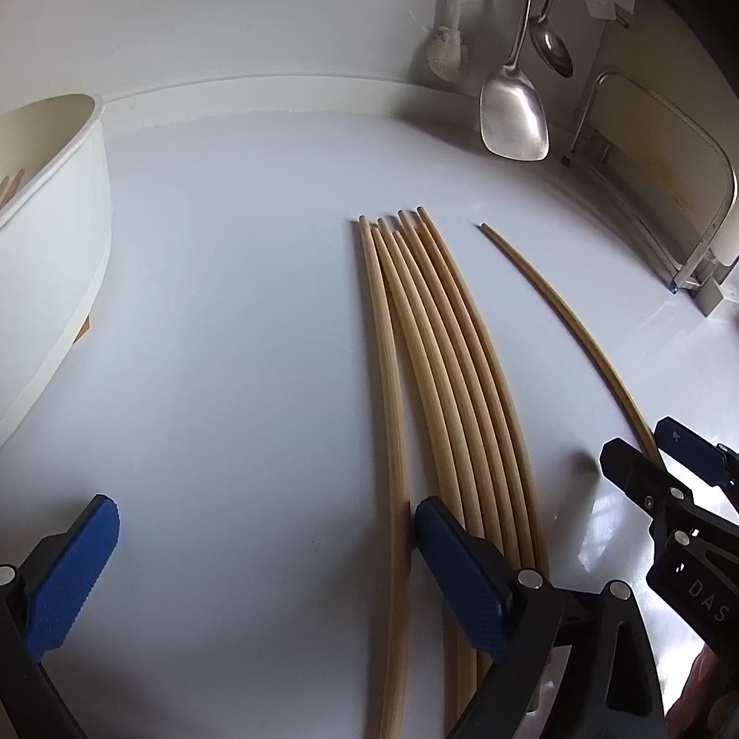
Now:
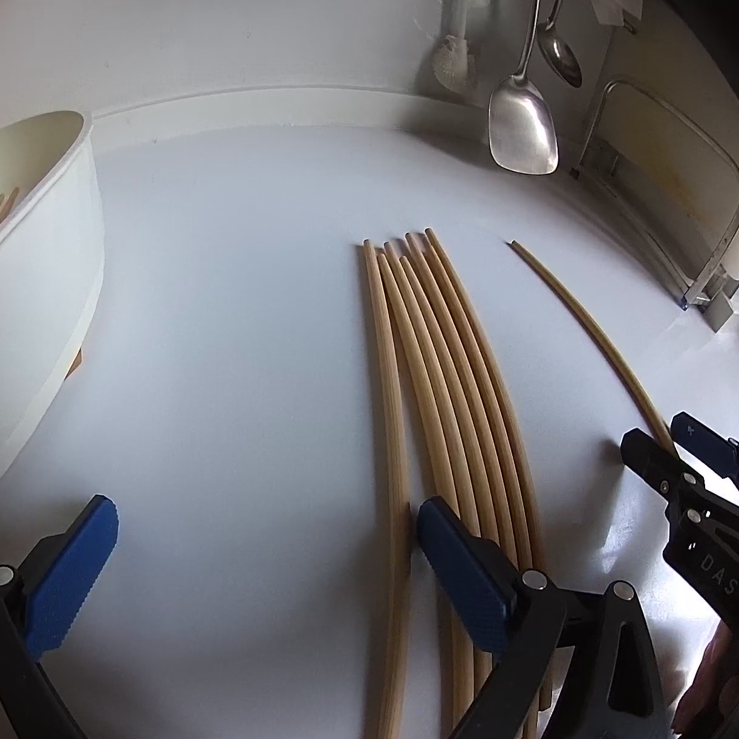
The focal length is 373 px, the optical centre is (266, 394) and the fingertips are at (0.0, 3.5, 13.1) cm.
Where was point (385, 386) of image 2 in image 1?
[384, 373]
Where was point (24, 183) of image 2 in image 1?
[30, 165]
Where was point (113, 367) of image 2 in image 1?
[110, 354]
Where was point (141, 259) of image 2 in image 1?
[143, 241]
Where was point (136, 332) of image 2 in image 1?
[135, 315]
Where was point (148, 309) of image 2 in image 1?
[148, 291]
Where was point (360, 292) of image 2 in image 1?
[356, 270]
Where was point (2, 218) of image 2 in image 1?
[8, 200]
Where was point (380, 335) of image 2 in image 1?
[378, 316]
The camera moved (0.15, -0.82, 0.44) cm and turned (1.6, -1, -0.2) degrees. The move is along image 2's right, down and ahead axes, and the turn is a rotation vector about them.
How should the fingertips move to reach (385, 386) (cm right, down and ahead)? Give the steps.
Same point in image 1: (384, 373)
Lens distortion: too large to triangulate
Depth ≈ 13.6 cm
Right of the camera ≈ 4.5 cm
Down from the camera ≈ -0.3 cm
From the fingertips = (right, down, depth) - fingertips = (4.5, -0.3, 13.6) - (0.0, 3.5, 13.1) = (4.5, -3.8, 0.5) cm
Would the fingertips close on that exact spot? no
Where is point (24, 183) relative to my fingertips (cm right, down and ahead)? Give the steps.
Same point in image 1: (30, 165)
Lens distortion: too large to triangulate
Depth ≈ 19.5 cm
Right of the camera ≈ -17.6 cm
Down from the camera ≈ -15.3 cm
From the fingertips = (right, down, depth) - fingertips = (-17.6, -15.3, 19.5) - (0.0, 3.5, 13.1) = (-17.6, -18.8, 6.4) cm
Would the fingertips close on that exact spot? no
